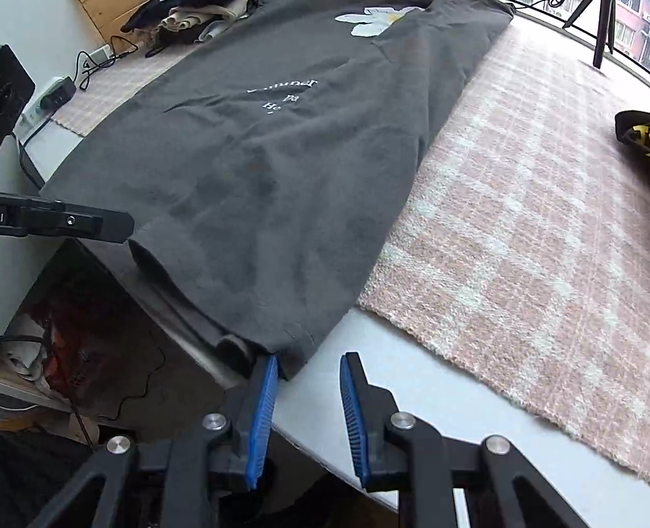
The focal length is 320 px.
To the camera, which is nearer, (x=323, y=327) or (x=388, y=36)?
(x=323, y=327)

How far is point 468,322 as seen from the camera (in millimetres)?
138

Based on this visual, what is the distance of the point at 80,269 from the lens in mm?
708

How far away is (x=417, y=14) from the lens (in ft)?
0.972

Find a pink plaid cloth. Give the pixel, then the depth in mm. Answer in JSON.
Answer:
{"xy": [540, 221], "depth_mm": 160}

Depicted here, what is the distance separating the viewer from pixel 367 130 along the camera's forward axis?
185mm

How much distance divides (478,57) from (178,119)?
11.99 inches

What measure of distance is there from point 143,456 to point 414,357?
0.114 metres

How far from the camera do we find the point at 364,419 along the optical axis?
0.076 metres

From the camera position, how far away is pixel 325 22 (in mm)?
343

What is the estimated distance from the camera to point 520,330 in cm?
13.2

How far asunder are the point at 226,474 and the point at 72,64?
0.808m

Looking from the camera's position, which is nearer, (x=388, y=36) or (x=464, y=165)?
(x=464, y=165)

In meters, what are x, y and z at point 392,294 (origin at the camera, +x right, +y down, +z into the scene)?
(0.032, 0.014, 0.150)

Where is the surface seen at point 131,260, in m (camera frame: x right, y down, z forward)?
(-0.120, -0.003, 0.173)

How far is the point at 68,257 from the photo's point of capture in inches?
25.86

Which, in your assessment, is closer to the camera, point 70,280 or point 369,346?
point 369,346

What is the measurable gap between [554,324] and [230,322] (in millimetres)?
159
